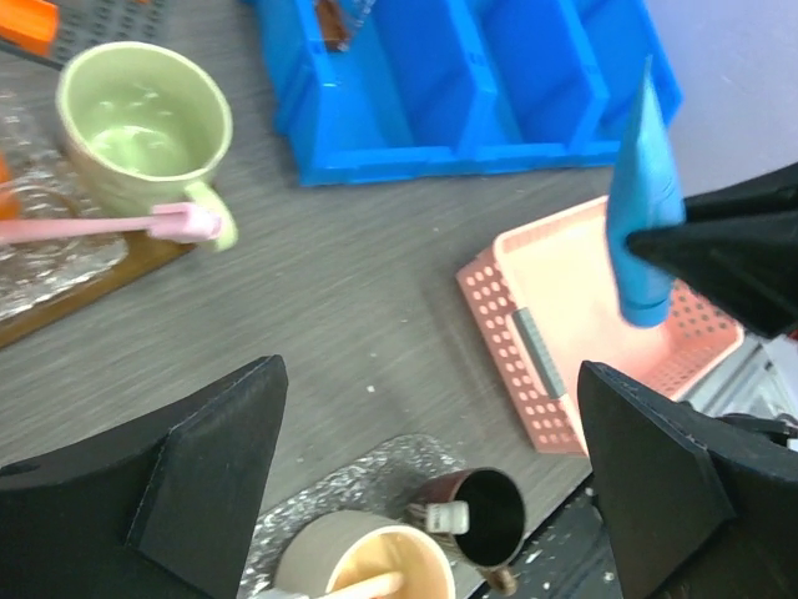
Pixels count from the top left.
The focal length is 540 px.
Estimate how far the orange C-shaped block located at column 8, row 24 sits to the left or right of the gripper tips. In cm, please. No need to be exact.
left 29

Which direction, left or right, aligns the end effector with the grey stud plate located at column 91, row 30?
left

Please report the left/right offset of the green mug located at column 142, row 106 from the gripper. In cm, please. No need to be exact.
left 19

